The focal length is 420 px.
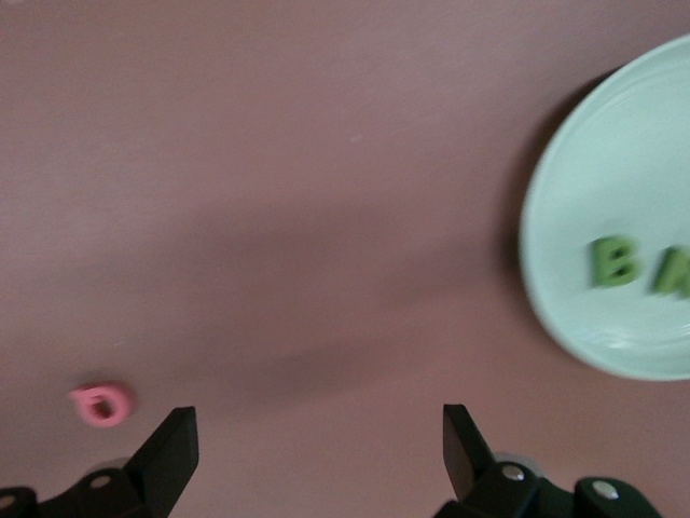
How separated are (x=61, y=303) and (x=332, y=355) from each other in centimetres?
18.3

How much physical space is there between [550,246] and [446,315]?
0.077 metres

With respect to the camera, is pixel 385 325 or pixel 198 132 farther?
pixel 385 325

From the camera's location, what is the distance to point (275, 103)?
24.1cm

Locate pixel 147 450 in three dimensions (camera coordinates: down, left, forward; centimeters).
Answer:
(5.4, 5.7, 11.8)

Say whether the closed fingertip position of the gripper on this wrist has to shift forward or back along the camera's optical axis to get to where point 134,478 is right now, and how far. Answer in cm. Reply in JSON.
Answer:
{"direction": "back", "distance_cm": 5.3}

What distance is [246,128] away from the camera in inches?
9.63

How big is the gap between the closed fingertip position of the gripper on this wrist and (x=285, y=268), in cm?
12.1

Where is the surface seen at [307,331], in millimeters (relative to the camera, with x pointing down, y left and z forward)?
(47, 27, 279)

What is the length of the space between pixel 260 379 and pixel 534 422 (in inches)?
7.80

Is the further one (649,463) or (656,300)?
(649,463)

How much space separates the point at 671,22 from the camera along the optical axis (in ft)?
0.751

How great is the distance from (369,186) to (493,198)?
0.250ft

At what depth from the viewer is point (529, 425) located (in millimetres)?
299

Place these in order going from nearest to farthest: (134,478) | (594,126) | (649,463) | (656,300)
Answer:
(134,478), (594,126), (656,300), (649,463)

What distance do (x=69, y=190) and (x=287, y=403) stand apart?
197 millimetres

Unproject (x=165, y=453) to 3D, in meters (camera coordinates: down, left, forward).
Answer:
(0.057, 0.054, 0.122)

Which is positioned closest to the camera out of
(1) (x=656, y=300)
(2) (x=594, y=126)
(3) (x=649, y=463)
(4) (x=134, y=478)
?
(4) (x=134, y=478)

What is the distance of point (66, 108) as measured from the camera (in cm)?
24.2

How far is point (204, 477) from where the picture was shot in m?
0.313

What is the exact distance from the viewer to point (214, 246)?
0.865 feet

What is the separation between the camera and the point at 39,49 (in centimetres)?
23.4

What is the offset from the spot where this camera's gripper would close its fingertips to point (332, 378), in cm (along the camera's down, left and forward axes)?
(2.2, 0.0, 12.5)

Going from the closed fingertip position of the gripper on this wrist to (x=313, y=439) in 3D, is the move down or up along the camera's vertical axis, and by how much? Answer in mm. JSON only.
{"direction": "down", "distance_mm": 71}

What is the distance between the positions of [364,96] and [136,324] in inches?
8.19

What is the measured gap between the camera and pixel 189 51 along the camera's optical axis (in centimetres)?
23.4

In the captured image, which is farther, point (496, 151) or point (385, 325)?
point (385, 325)
